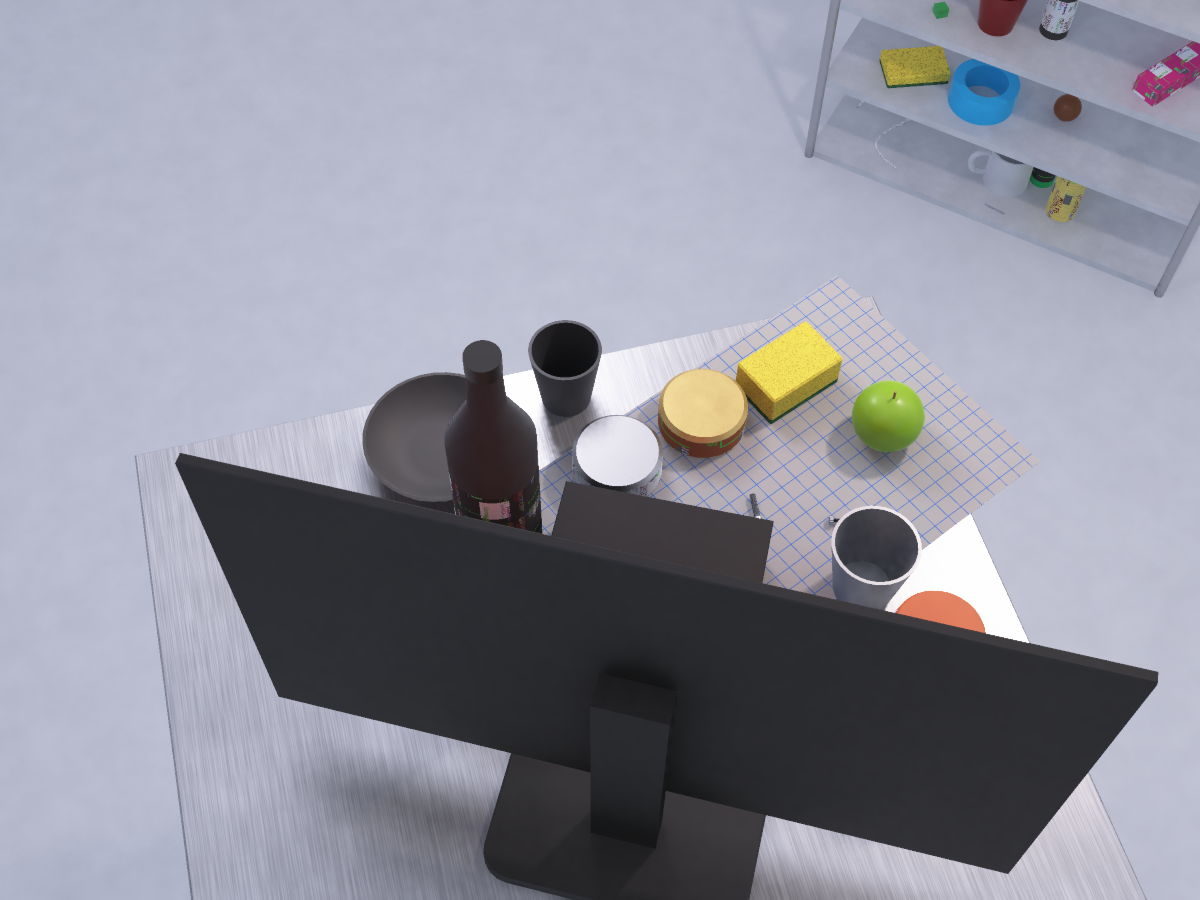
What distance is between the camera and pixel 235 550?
1.029 metres

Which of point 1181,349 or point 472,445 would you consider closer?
point 472,445

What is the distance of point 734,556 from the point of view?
4.334 feet

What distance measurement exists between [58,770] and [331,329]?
861 mm

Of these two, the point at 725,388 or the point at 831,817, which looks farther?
the point at 725,388

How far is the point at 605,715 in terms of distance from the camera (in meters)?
1.040

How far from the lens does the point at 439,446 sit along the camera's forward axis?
4.811ft

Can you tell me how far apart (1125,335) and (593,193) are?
977mm

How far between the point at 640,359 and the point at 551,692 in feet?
1.662

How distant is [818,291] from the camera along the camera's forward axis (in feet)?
5.156

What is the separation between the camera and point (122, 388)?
259.3 cm

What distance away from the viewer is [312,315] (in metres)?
2.676

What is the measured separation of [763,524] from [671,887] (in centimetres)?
31.6

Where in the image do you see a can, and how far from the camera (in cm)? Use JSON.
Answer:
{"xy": [702, 413], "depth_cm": 145.0}

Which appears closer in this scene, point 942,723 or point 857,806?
point 942,723

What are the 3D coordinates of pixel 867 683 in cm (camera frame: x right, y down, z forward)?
(16.7, 14.6, 95.9)

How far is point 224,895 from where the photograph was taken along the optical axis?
1244 millimetres

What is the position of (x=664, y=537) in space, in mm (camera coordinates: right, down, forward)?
(56, 76, 1331)
